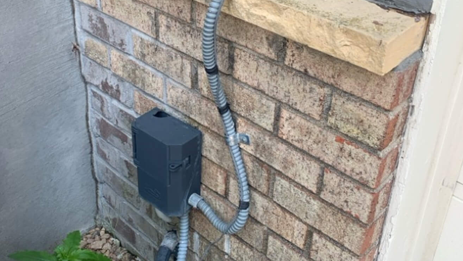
> Does the black plastic disconnect box at x=166, y=160 fit in 1 ft of space side to side?
yes
> Quick question, how long is the black plastic disconnect box at x=166, y=160? [feet]
0.7 ft
